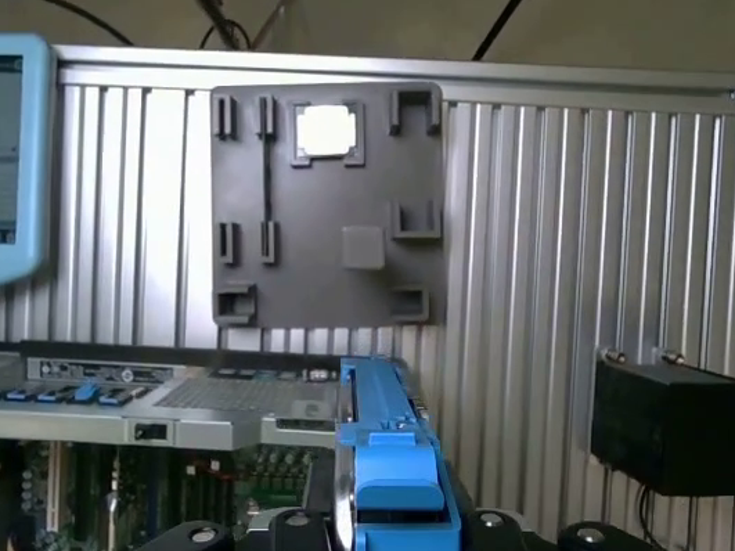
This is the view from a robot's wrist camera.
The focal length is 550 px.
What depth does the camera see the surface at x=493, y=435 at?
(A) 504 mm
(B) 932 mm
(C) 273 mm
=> A
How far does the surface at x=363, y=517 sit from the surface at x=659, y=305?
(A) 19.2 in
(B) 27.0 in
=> A
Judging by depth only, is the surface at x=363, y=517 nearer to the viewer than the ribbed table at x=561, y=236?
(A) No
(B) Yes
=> B
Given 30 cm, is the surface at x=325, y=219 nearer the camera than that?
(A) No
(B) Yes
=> A
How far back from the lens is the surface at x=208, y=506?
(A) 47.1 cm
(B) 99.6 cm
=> A
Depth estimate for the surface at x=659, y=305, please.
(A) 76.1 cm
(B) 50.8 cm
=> B
